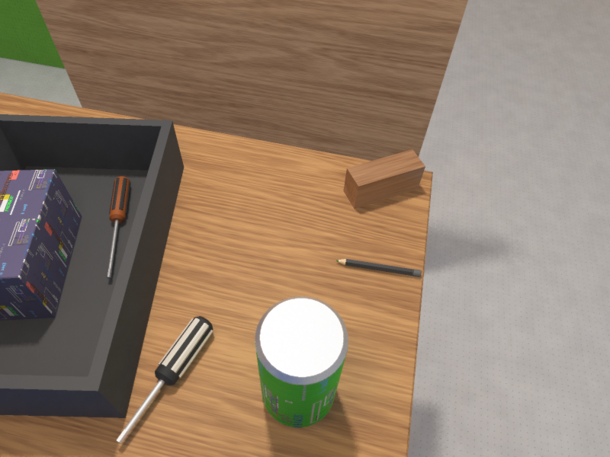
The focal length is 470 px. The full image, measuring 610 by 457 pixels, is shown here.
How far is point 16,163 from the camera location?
55.4 centimetres

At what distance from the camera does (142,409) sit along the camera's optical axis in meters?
0.400

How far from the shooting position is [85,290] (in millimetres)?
477

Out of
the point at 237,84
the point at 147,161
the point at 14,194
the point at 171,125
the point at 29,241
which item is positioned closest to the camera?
the point at 29,241

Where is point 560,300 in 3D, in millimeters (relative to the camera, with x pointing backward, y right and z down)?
(-1294, 704, 198)

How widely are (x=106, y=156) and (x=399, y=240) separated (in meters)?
0.358

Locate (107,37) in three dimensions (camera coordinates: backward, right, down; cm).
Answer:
(-86.1, -36.2, -35.0)

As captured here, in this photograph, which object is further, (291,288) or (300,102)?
(300,102)

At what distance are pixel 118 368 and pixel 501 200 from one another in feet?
4.518

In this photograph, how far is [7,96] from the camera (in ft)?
2.149

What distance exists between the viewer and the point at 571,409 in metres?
1.120

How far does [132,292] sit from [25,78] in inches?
69.48

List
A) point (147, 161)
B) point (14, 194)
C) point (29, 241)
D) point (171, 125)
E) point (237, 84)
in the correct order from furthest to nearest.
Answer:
point (237, 84)
point (147, 161)
point (171, 125)
point (14, 194)
point (29, 241)

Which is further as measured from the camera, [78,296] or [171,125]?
[171,125]

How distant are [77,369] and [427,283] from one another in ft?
3.413

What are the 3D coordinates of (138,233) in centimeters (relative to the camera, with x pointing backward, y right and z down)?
(-43.3, -15.3, 0.5)

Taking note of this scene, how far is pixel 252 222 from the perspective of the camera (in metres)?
0.539

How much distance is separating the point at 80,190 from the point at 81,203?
0.068ft

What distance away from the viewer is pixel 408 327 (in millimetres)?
468

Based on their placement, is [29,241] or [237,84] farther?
[237,84]

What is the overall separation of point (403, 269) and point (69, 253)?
0.353m

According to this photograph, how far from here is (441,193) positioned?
1.512 metres

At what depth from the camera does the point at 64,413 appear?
0.398 metres
